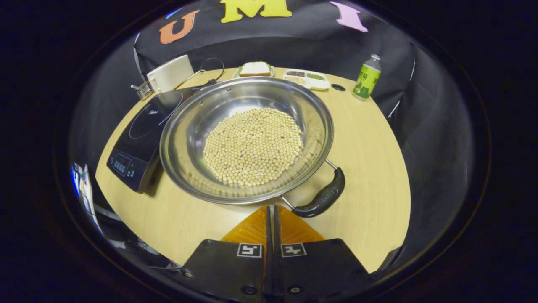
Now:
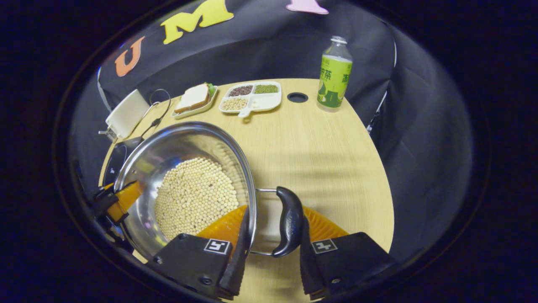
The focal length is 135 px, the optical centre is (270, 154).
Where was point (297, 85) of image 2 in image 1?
[336, 80]
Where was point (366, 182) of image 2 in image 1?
[386, 142]
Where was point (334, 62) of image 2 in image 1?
[370, 69]
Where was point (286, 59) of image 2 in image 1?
[326, 59]
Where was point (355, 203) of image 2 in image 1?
[382, 152]
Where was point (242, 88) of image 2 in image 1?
[296, 72]
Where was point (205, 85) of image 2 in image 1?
[264, 63]
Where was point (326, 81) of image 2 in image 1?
[363, 80]
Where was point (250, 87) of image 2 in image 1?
[303, 73]
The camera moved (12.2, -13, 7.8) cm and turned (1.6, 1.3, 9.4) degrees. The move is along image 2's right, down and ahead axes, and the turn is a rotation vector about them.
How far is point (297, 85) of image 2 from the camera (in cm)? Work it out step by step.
Match in image 1: (336, 80)
Lens distortion: too large to triangulate
Depth ~ 37.7 cm
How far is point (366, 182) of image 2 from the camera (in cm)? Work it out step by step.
Match in image 1: (386, 142)
Lens distortion: too large to triangulate
Depth ~ 18.5 cm
